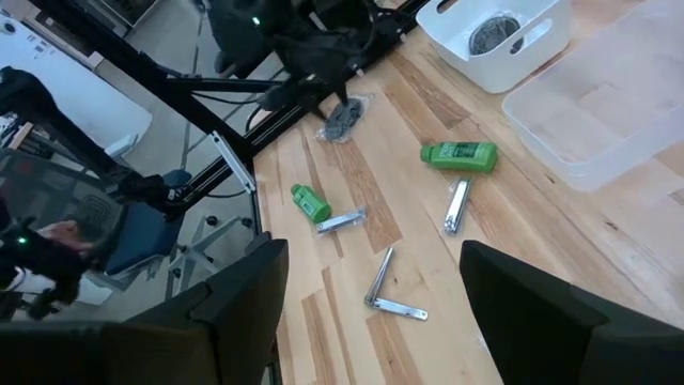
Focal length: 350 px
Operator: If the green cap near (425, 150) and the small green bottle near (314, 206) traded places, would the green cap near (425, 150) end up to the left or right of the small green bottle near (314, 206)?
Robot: Left.
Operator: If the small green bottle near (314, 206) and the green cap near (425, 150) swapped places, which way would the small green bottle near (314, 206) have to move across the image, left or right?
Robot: Right.
